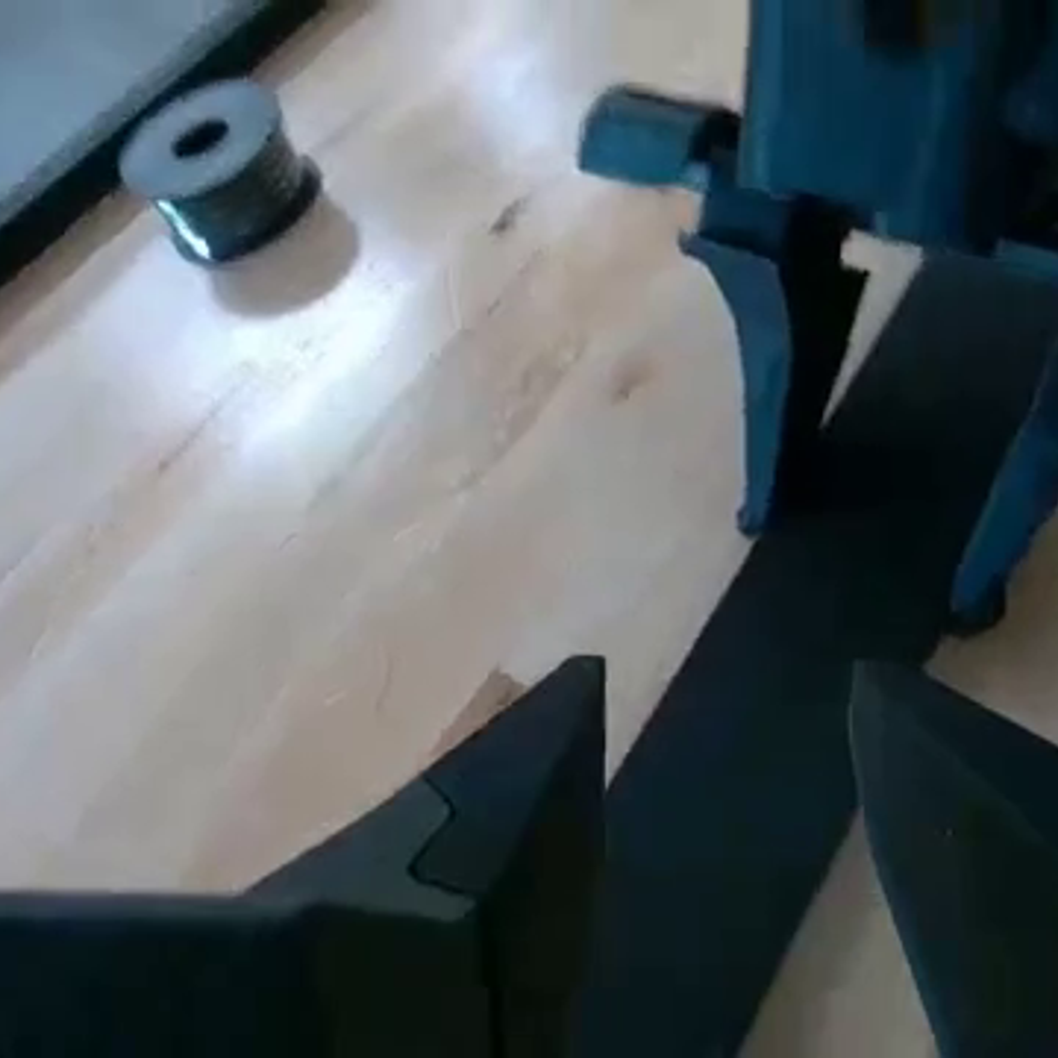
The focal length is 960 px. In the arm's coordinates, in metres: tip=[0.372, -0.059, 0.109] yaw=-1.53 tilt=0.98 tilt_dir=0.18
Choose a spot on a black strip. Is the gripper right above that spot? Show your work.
Black strip: pixel (730, 792)
Spot straight below the gripper: (796, 931)
Gap right in the image ~ -0.013 m
Gap up in the image ~ 0.031 m
Image right, in the arm's axes = (cos(yaw), sin(yaw)) = (cos(-1.53), sin(-1.53)) = (0.041, -0.999)
Image up, in the arm's axes = (-sin(yaw), cos(yaw)) = (0.999, 0.041)
Move = gap right * image right + gap up * image up = -0.013 * (0.041, -0.999) + 0.031 * (0.999, 0.041) = (0.030, 0.014) m
New position = tip + move = (0.372, -0.059) + (0.030, 0.014) = (0.402, -0.045) m
Length of the move = sqrt(0.030**2 + 0.014**2) = 0.033 m
Lined up (within 0.02 m)? 0.033 >= 0.02, so no
